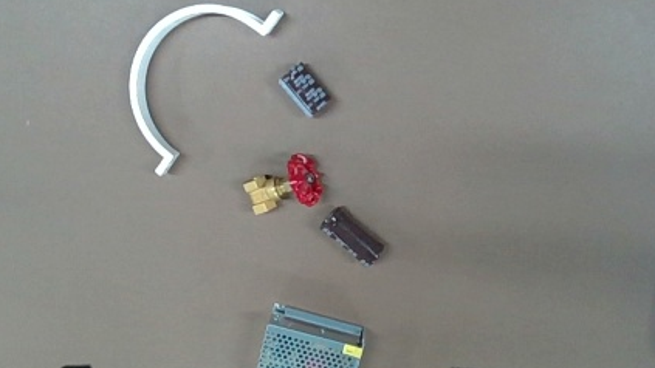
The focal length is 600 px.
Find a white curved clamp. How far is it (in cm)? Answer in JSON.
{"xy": [205, 10], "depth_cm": 56.7}
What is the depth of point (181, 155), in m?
0.62
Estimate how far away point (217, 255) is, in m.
0.63
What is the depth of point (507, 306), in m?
0.61
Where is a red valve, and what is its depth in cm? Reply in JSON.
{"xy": [301, 167], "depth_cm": 56.6}
